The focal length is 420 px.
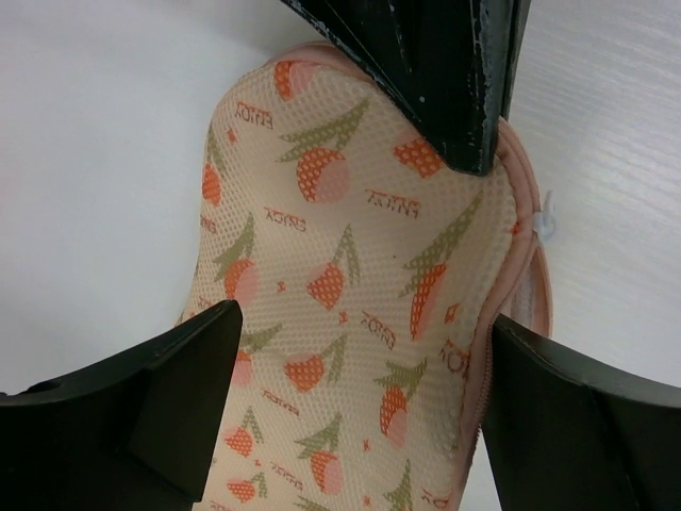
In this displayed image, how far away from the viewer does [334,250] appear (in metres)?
0.165

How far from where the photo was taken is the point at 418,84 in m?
0.104

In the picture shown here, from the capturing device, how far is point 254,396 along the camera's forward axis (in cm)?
21.3

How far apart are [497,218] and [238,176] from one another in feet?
0.343

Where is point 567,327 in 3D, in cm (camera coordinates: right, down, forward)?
(10.5, 3.4, 19.6)

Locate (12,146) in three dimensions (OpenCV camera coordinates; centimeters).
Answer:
(-23.7, -7.8, 29.1)

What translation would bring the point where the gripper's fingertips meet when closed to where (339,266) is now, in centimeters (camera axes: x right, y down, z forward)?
(-0.3, -1.5, 1.7)

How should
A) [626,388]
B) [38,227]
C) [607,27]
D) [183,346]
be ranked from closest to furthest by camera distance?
[626,388] → [183,346] → [607,27] → [38,227]

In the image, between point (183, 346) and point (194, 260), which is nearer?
point (183, 346)

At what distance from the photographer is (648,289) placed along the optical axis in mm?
177

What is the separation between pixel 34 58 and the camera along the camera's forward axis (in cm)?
25.3

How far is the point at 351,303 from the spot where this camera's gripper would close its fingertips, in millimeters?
19

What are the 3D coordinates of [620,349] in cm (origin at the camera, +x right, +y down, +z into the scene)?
(12.8, 4.3, 19.1)

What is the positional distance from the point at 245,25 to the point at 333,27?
0.115 meters

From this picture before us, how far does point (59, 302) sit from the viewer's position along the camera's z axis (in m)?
0.342

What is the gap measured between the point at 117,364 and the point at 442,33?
4.06 inches

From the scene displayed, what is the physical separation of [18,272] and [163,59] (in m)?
0.249

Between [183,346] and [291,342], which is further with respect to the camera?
[291,342]

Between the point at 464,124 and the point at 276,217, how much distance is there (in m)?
0.092

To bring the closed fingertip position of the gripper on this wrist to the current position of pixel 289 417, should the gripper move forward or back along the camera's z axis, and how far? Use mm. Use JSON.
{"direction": "forward", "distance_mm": 58}

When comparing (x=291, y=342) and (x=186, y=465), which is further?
(x=291, y=342)

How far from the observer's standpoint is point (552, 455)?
8.1 centimetres

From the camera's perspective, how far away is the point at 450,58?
97mm

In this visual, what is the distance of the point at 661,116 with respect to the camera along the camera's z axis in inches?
6.05

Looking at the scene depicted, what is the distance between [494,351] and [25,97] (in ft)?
1.057

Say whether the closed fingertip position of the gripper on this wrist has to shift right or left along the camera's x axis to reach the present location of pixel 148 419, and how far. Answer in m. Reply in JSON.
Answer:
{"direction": "left", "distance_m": 0.041}

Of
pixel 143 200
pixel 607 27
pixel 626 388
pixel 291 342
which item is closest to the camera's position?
pixel 626 388
